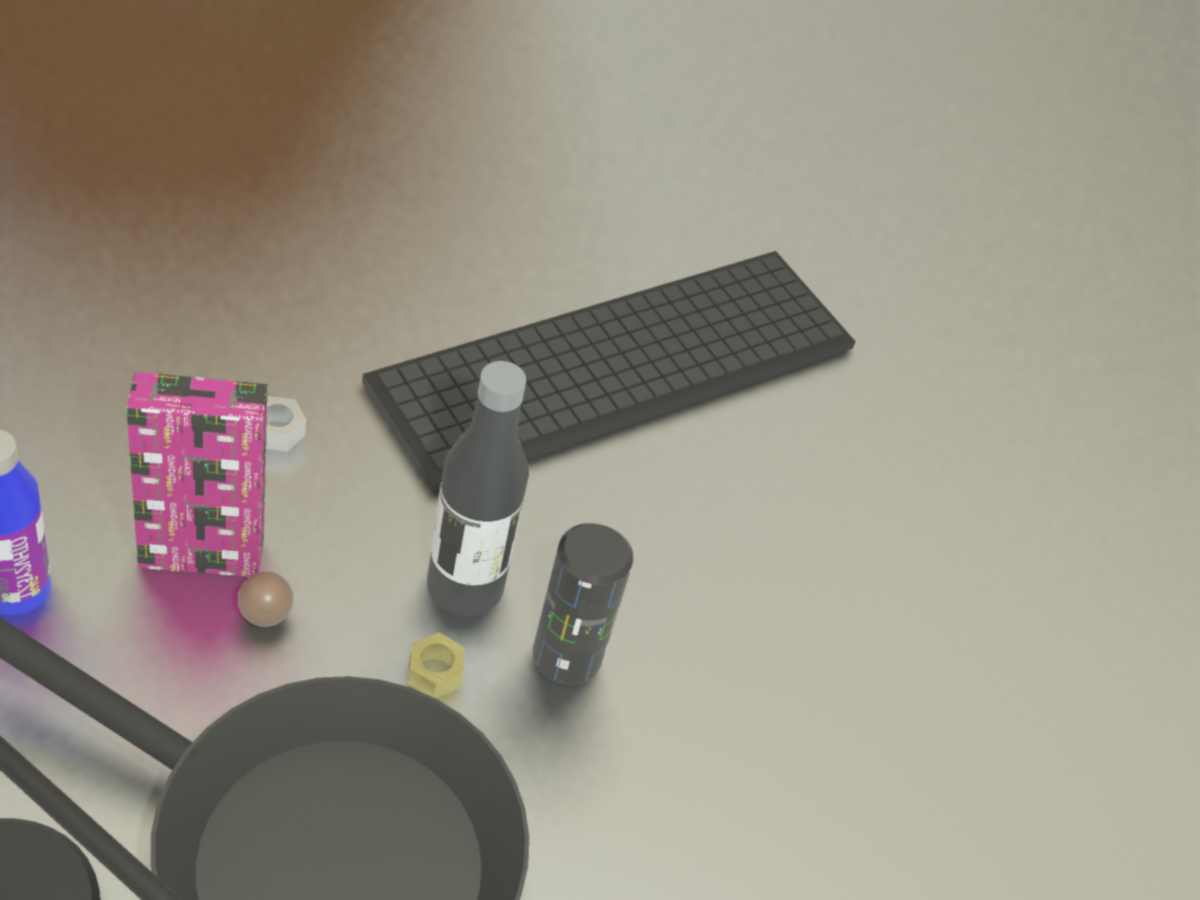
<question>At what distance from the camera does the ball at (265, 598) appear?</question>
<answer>about 1.14 m</answer>
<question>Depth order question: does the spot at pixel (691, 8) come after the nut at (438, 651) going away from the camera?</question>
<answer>yes</answer>
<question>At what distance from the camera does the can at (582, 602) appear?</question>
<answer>about 1.10 m</answer>
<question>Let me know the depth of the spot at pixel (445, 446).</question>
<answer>about 1.29 m</answer>
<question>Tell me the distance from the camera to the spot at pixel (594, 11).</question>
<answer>about 1.76 m</answer>
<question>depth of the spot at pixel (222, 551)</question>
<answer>about 1.17 m</answer>
